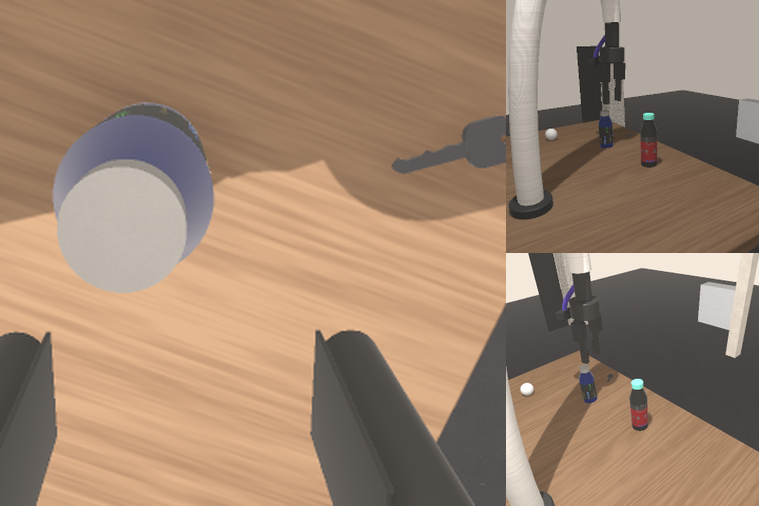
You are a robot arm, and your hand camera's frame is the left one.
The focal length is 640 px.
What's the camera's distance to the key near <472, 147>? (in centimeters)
27.3 centimeters.
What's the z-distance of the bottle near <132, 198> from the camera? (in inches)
5.7 inches.
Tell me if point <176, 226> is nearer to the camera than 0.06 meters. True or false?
False.
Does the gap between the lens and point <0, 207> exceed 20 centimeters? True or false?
True.
